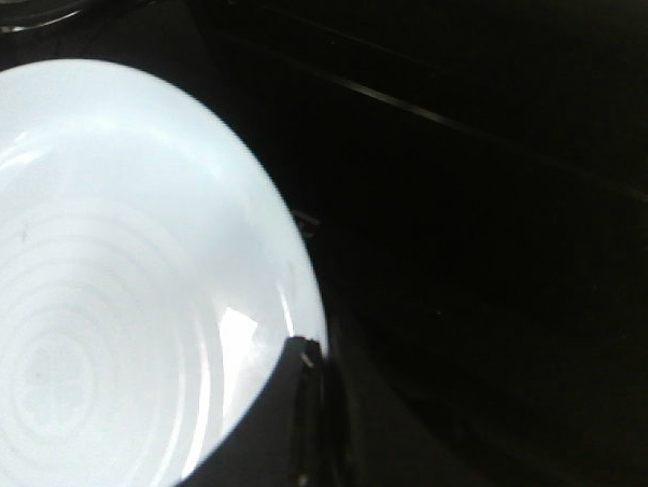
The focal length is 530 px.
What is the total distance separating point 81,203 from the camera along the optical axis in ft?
0.528

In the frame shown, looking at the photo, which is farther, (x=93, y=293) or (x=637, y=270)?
(x=637, y=270)

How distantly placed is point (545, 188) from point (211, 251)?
0.427 ft

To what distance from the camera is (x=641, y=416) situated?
0.579 feet

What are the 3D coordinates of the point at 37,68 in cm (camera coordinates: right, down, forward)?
(-8.2, -5.0, 15.0)

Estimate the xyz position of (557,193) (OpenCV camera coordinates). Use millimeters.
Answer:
(88, -19, 203)

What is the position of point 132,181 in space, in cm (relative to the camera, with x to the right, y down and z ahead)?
(-5.7, -1.8, 15.7)

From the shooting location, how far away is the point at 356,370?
95 mm

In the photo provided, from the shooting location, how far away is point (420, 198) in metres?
0.211

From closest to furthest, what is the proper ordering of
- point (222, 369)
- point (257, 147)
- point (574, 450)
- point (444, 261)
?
point (222, 369)
point (574, 450)
point (444, 261)
point (257, 147)

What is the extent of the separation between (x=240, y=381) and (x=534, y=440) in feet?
0.337

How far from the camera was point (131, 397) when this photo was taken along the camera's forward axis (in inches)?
5.73

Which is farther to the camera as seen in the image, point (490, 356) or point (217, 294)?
point (490, 356)

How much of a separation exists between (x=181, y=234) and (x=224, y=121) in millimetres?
101

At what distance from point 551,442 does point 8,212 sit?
188 millimetres

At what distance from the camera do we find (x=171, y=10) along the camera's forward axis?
10.45 inches

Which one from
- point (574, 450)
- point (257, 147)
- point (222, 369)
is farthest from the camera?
point (257, 147)

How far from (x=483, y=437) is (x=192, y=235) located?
0.117 meters

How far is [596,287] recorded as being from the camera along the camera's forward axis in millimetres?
191

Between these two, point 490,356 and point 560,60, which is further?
point 560,60

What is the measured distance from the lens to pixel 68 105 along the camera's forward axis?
157mm

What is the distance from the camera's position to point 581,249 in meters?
0.195

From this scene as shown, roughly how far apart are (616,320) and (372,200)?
95 millimetres
